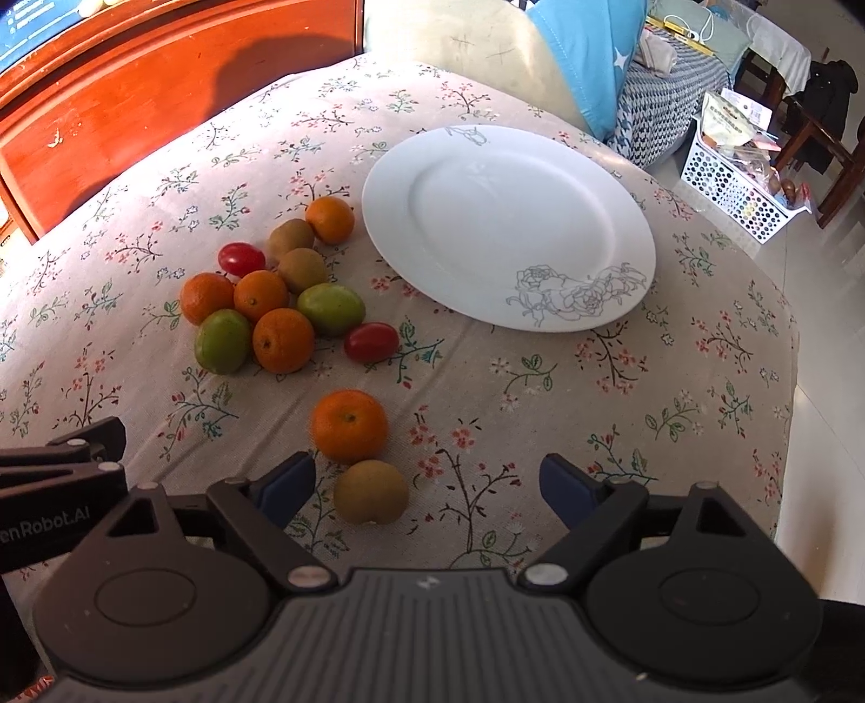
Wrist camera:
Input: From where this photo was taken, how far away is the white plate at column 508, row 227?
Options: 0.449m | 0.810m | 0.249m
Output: 0.249m
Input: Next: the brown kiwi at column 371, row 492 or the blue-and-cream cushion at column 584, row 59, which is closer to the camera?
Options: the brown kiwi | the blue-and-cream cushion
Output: the brown kiwi
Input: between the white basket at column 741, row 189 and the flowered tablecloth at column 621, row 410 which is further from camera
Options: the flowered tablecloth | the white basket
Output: the white basket
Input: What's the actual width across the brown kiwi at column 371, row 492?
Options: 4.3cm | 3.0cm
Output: 3.0cm
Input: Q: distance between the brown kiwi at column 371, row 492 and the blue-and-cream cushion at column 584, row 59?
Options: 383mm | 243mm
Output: 383mm
